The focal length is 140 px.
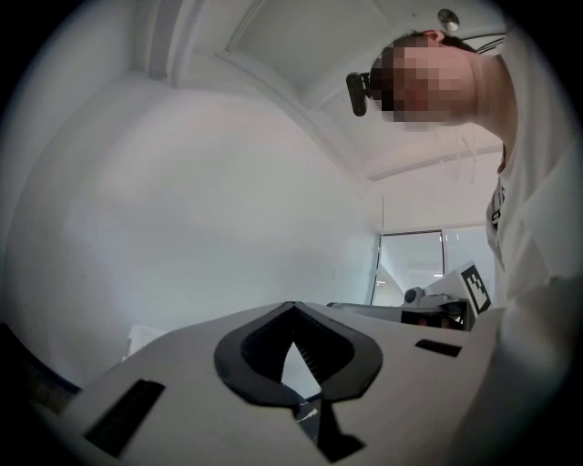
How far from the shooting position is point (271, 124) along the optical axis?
2.944 feet

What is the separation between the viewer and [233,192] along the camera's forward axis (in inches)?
27.86

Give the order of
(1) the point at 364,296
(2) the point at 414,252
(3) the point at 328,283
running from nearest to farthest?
1. (3) the point at 328,283
2. (1) the point at 364,296
3. (2) the point at 414,252

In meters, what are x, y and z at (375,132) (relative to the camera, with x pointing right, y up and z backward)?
(1.230, 1.474, -1.536)

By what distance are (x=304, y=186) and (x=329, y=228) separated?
0.422 m

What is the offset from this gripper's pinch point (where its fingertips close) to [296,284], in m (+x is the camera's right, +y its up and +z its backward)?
(0.031, -0.296, -0.800)

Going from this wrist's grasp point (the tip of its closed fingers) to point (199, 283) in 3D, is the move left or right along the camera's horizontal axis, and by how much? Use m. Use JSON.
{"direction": "left", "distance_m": 0.448}

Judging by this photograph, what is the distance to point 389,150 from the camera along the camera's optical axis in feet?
5.536

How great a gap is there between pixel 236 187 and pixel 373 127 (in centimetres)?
208.5

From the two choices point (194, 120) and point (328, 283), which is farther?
point (328, 283)

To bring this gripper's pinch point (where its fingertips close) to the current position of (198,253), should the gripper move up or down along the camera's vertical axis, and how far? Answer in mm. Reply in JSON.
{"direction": "down", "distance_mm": 41}

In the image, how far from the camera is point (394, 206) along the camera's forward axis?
183.3cm

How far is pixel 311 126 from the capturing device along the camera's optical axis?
4.510 feet

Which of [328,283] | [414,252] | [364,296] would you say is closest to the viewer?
[328,283]

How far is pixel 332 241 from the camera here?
1182 millimetres

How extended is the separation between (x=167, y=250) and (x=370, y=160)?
2831 mm

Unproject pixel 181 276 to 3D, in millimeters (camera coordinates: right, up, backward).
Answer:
(-504, -197, -523)

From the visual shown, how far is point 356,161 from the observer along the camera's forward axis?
1955 mm

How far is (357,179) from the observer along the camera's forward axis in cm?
192.6

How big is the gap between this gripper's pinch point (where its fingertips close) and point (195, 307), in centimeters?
70.4

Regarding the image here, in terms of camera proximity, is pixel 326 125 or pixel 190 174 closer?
pixel 190 174

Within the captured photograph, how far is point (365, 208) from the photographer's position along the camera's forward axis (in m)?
1.686

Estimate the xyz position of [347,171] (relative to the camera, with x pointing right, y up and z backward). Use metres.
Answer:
(0.800, 0.882, -1.764)

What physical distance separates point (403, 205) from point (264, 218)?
2115 millimetres

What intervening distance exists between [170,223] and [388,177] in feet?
9.508

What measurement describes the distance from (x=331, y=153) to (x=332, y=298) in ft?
5.442

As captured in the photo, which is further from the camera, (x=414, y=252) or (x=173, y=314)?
(x=414, y=252)
